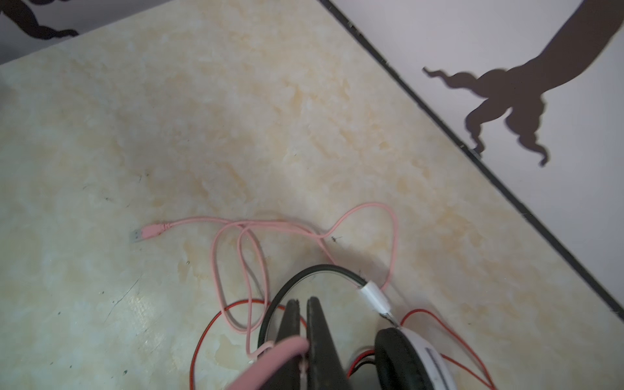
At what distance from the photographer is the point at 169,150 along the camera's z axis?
13.51 inches

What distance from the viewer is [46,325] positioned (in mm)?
261

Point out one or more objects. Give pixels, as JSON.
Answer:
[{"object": "pink cord", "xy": [280, 350]}]

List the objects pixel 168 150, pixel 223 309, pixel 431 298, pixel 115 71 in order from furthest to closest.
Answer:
pixel 115 71 > pixel 168 150 > pixel 431 298 > pixel 223 309

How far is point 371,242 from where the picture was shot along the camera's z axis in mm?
336

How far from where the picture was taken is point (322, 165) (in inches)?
14.40

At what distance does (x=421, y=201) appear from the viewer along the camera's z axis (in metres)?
0.367

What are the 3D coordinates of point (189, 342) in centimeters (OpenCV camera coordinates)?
(-14.0, 18.3, 27.2)

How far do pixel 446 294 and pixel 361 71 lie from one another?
0.395 meters

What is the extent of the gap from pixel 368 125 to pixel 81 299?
47.9 cm

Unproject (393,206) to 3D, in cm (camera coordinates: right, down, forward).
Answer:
(14.9, 3.3, 35.8)

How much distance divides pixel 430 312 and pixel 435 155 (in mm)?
244

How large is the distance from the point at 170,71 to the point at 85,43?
155 millimetres

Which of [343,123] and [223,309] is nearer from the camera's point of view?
[223,309]

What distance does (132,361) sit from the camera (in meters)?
0.260

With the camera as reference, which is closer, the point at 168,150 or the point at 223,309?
the point at 223,309

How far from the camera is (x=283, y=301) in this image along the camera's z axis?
0.974ft

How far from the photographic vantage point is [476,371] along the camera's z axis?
0.298m
